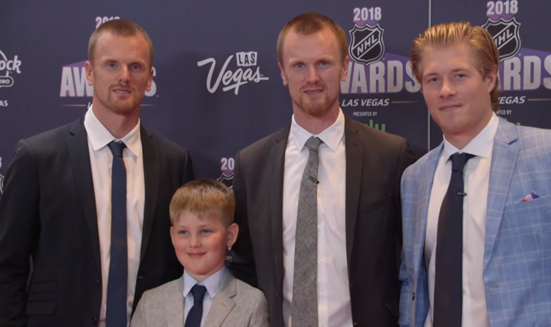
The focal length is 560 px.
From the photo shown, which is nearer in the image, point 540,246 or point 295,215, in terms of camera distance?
point 540,246

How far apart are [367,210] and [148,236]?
3.44 ft

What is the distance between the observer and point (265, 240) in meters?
2.63

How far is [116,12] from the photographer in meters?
3.40

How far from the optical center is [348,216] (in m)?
2.54

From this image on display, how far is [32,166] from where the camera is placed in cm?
260

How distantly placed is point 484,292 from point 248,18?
204 cm

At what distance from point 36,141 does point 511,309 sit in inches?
86.3

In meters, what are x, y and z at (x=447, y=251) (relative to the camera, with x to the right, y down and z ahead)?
(0.69, 0.35, 2.23)

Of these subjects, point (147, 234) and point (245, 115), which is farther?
point (245, 115)

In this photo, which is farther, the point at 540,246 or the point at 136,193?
the point at 136,193

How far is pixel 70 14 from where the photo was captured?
134 inches

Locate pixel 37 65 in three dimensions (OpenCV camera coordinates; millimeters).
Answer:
(-1457, -598, 3424)

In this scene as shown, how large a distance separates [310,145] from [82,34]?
1.68 metres

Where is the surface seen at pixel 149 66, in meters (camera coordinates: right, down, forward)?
(-0.65, -0.50, 2.88)

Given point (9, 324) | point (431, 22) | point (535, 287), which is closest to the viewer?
point (535, 287)

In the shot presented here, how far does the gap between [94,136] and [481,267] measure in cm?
185

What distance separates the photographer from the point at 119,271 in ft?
8.56

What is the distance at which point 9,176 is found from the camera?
2613 millimetres

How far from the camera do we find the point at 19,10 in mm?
3439

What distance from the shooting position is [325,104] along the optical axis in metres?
2.63

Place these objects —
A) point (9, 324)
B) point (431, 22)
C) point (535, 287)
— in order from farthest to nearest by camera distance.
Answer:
point (431, 22) → point (9, 324) → point (535, 287)

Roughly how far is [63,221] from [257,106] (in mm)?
1291
